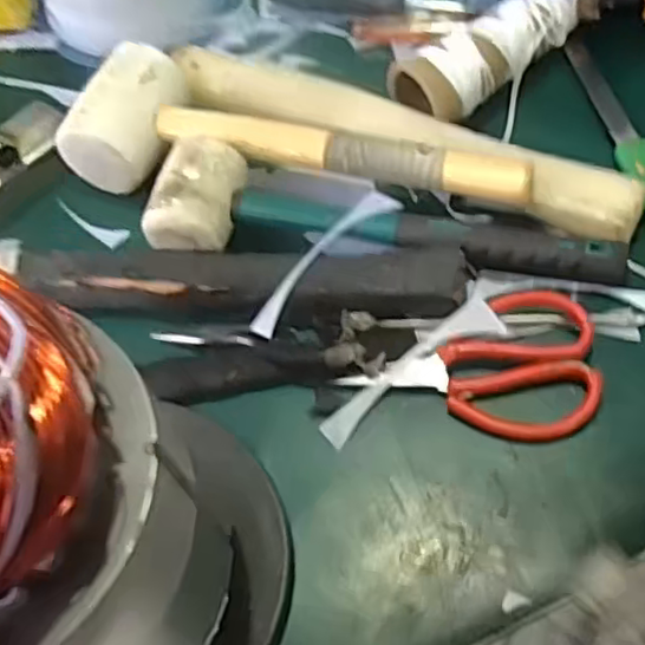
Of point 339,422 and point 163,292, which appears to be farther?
point 163,292

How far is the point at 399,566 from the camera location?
14.40 inches

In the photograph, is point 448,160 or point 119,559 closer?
point 119,559

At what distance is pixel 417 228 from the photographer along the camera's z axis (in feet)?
1.498

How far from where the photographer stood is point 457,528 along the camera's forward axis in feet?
1.221

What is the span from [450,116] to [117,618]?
1.249ft

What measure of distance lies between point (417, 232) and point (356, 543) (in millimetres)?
191

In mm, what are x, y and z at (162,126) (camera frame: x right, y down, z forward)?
(-96, -119, 527)

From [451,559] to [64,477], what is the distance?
20.6cm

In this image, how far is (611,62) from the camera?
0.547 metres

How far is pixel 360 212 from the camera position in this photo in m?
0.471

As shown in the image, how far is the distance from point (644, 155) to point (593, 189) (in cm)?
6.4

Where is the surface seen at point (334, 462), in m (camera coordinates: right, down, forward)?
(0.008, 0.078, 0.405)

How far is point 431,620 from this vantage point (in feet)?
1.139

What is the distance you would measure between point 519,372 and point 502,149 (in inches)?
5.93

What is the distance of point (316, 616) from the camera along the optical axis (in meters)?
0.359

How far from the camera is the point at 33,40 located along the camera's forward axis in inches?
25.19

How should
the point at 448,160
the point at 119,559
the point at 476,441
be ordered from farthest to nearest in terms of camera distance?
1. the point at 448,160
2. the point at 476,441
3. the point at 119,559

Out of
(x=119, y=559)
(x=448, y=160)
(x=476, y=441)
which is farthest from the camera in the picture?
(x=448, y=160)

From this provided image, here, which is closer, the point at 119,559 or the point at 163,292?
the point at 119,559

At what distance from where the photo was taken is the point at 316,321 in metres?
0.450

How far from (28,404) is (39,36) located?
0.484m

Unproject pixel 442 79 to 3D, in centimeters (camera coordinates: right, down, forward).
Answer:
(8.0, -15.1, 49.7)
